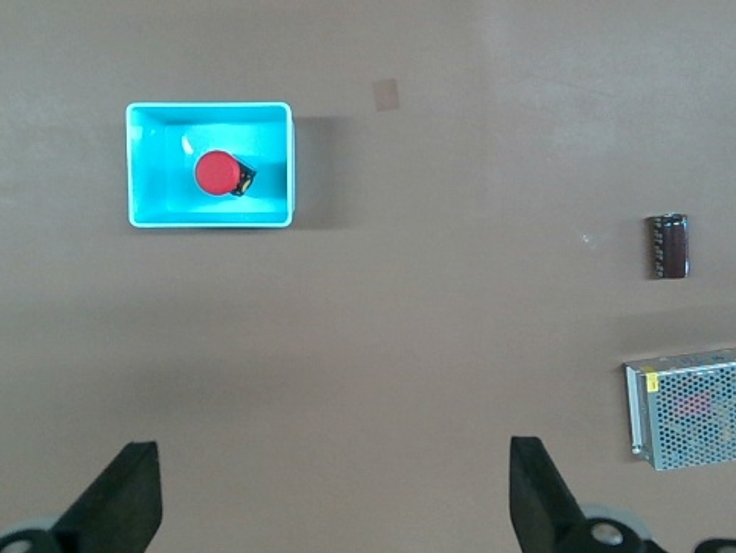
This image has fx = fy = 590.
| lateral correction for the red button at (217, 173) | 5.0 inches to the left |
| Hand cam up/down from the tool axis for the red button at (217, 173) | up |
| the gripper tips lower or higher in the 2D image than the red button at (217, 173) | lower |
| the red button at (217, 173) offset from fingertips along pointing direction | 13.8 inches |
